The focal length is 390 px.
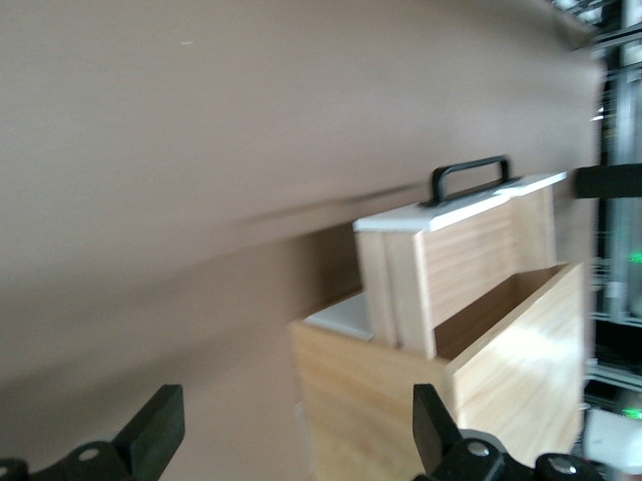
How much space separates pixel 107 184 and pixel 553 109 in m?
1.107

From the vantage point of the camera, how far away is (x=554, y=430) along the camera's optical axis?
471 millimetres

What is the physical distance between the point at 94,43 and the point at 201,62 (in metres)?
0.088

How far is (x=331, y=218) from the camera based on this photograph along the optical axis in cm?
48.1

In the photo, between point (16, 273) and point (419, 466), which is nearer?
point (16, 273)

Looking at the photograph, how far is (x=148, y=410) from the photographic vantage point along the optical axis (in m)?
0.128

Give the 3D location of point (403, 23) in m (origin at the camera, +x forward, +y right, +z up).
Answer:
(0.562, 0.116, 0.323)

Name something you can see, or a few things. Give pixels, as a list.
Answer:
- cabinet (401,391)
- pulled-out top drawer (451,266)
- handle (468,177)

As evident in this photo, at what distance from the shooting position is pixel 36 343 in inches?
10.86

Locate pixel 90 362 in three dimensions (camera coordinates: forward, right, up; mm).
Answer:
(302, -183, -92)

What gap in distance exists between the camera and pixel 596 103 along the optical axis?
4.288ft

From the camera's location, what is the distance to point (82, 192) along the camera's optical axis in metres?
0.295

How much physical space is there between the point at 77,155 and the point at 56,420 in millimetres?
198

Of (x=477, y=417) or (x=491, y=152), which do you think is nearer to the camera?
(x=477, y=417)

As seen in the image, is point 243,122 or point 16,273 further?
point 243,122

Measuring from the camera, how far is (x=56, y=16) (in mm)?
279

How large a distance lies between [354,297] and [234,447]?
212 mm

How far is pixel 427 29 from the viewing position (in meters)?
0.606
